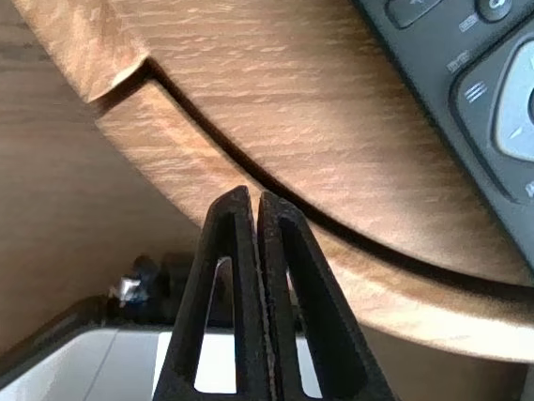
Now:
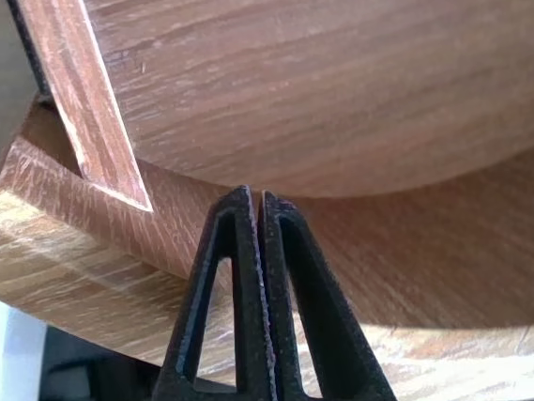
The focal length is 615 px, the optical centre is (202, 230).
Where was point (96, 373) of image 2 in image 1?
out of view
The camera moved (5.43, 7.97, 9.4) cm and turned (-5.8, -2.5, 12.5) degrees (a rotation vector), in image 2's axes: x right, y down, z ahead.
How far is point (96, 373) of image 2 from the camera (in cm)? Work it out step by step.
In image 1: out of view, so can't triangulate
Depth ≈ 57.7 cm
